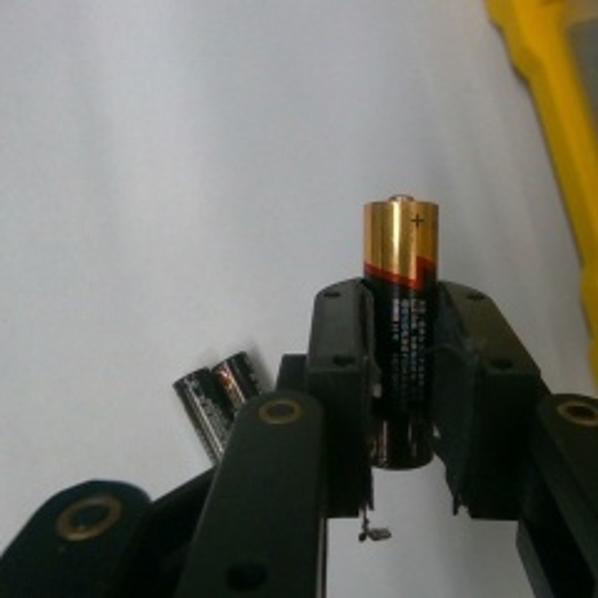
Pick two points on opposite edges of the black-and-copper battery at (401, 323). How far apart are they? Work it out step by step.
Actual size ≈ 5.2 cm
Opposite edges: (401, 198), (401, 467)
Size in pixels = 467 - 198 = 269 px
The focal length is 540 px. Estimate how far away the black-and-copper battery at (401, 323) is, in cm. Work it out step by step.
Distance from the camera = focal length · actual size / size in pixels = 540 · 5.2 / 269 = 10.4 cm
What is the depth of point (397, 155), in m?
0.217
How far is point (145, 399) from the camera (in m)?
0.201
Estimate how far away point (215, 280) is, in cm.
20.8
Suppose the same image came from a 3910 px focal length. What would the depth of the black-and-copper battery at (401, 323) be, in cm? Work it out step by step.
Distance from the camera = focal length · actual size / size in pixels = 3910 · 5.2 / 269 = 75.6 cm
